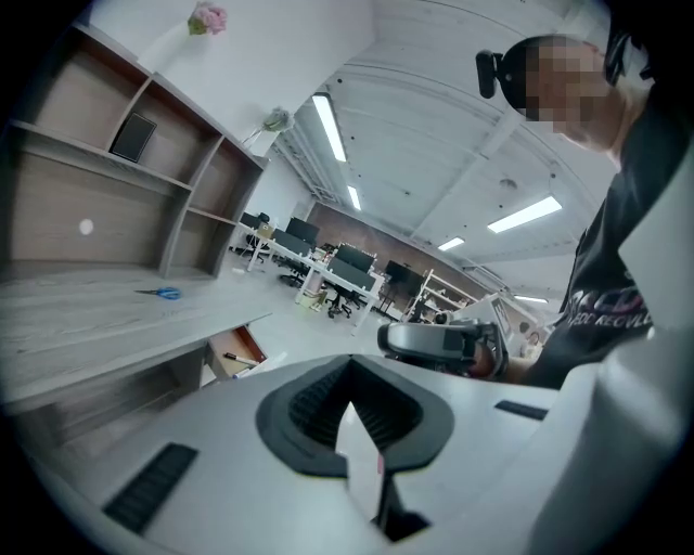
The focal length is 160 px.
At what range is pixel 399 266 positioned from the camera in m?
4.526

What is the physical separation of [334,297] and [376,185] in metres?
2.674

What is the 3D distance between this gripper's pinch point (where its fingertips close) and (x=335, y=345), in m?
2.171

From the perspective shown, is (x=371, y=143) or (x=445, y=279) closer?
(x=371, y=143)

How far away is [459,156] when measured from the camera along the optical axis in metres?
1.561

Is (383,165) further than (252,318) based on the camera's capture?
Yes

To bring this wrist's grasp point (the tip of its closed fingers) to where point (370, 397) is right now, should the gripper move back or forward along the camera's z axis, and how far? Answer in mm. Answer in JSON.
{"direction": "back", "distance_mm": 26}

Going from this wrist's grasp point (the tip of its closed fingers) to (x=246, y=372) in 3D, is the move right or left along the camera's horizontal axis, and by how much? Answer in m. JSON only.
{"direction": "left", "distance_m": 0.358}

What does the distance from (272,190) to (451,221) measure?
4.314 meters

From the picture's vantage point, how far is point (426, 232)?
13.663 ft

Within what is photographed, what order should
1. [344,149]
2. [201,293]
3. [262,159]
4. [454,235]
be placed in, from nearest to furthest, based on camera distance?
[201,293]
[262,159]
[344,149]
[454,235]

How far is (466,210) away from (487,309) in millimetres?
3295

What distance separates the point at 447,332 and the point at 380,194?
13.485 feet

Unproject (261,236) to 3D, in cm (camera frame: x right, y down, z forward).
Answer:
(-149.1, -76.5, 264.5)

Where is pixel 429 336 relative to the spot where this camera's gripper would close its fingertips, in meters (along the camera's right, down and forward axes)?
(0.064, -0.005, 0.019)

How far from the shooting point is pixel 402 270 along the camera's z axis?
14.786 ft

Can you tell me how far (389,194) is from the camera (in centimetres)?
340.9

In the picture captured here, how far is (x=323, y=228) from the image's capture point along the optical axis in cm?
479.4

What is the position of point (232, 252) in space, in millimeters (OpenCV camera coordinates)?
(-2724, -677, 3432)

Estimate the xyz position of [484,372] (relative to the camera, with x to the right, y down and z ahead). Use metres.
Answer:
(0.159, 0.107, 0.143)

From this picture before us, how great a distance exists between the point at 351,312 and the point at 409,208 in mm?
2807

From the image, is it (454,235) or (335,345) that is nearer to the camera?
(335,345)

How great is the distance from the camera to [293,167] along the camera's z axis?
384.7 cm

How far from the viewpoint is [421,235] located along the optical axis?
14.628ft

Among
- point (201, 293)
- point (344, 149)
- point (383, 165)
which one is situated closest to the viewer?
point (201, 293)

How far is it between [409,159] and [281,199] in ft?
11.337

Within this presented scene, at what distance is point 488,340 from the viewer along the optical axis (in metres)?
0.147
